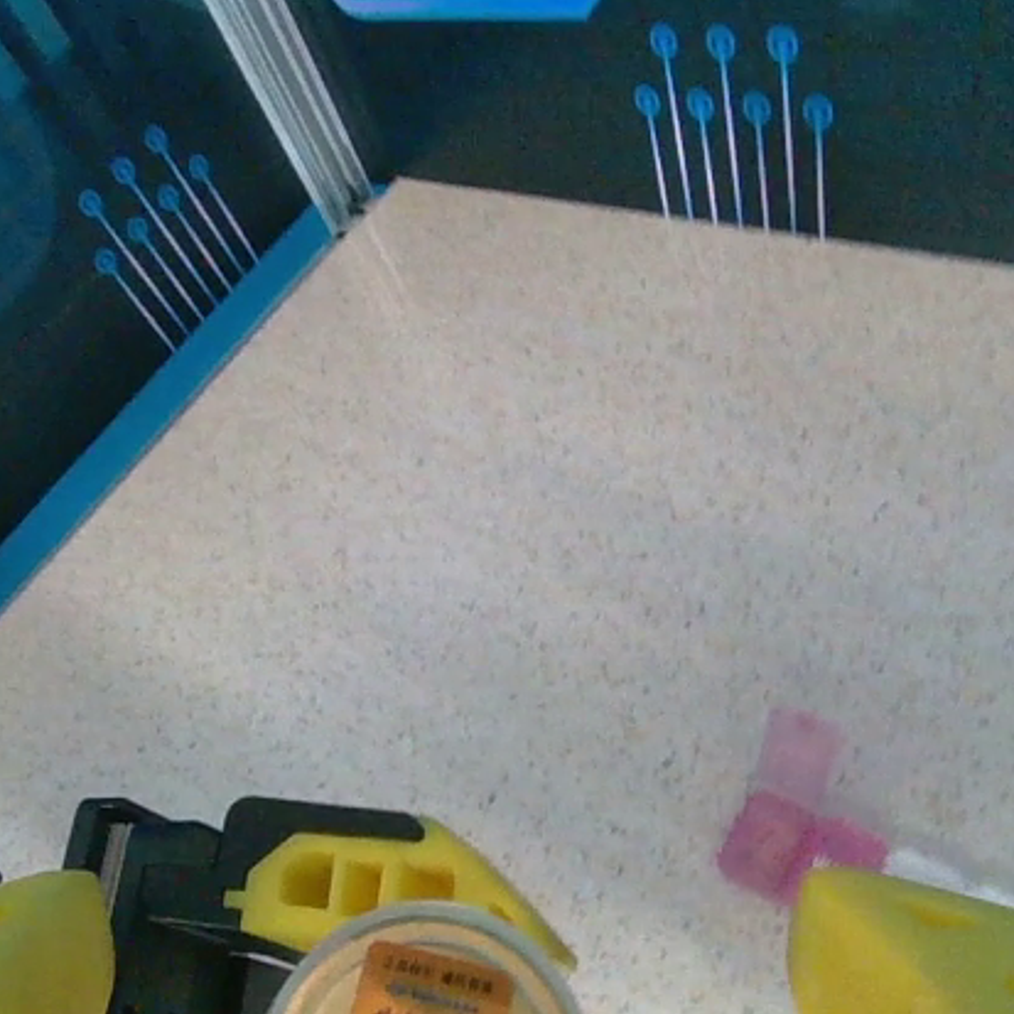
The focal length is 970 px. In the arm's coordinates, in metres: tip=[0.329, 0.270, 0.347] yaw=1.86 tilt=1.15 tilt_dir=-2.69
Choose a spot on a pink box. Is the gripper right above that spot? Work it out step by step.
Pink box: at (796, 818)
Where the gripper would land: (531, 993)
Gap right in the picture ≈ 0.041 m
Gap up in the picture ≈ 0.127 m
Picture right, in the arm's axes = (cos(yaw), sin(yaw)) = (cos(1.86), sin(1.86)) = (-0.285, 0.958)
Picture up, in the arm's axes = (-sin(yaw), cos(yaw)) = (-0.958, -0.285)
Move = gap right × picture right + gap up × picture up = 0.041 × (-0.285, 0.958) + 0.127 × (-0.958, -0.285) = (-0.133, 0.003) m
Goal = tip + move = (0.329, 0.270) + (-0.133, 0.003) = (0.196, 0.273) m
Length of the move = √((-0.133)² + 0.003²) = 0.133 m
Lined up (within 0.02 m)? 0.133 ≥ 0.02, so no
